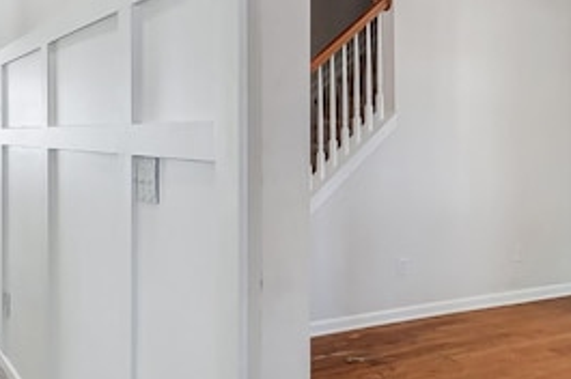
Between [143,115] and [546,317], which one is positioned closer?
[143,115]

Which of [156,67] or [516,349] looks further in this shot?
[516,349]

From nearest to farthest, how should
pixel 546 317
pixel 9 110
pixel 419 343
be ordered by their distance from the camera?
pixel 9 110 → pixel 419 343 → pixel 546 317

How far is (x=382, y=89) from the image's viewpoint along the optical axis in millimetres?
4536

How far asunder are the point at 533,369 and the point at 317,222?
1.36m

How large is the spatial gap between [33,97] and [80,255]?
2.66ft

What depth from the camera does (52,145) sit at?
225cm

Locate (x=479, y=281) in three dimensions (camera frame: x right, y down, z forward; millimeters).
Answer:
(1328, 639, 5120)

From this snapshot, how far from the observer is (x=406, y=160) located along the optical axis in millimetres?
4608

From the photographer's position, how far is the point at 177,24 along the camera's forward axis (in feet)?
5.06

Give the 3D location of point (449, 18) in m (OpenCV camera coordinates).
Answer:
(1.12, -1.26, 4.81)

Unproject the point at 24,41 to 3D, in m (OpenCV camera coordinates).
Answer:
(-1.15, -0.66, 2.51)

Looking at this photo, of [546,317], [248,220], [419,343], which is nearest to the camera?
[248,220]

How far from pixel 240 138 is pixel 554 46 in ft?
16.1

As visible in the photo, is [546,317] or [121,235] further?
[546,317]

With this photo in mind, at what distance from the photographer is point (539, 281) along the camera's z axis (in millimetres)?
5547

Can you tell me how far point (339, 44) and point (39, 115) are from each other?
2418mm

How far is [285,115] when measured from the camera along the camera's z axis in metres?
1.32

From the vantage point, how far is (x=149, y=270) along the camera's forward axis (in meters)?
1.72

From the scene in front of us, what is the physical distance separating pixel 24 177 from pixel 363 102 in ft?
8.97

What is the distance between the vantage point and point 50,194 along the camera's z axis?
2327 millimetres

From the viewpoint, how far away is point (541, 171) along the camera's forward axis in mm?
5515

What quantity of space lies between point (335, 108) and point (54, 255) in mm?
2506
